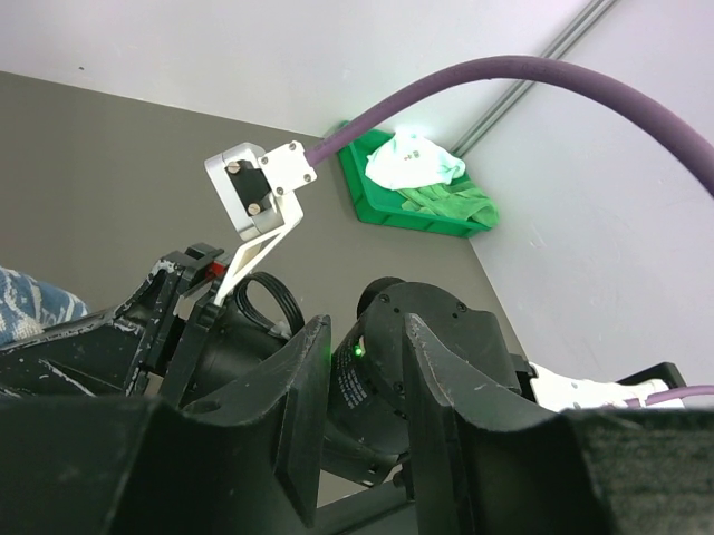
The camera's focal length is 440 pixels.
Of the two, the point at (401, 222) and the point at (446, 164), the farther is the point at (446, 164).
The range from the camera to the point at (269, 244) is 20.7 cm.
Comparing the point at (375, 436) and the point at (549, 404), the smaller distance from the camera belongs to the point at (375, 436).
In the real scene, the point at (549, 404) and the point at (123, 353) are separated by 24.3 cm, point to point.
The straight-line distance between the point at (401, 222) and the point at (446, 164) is 28.3 cm.
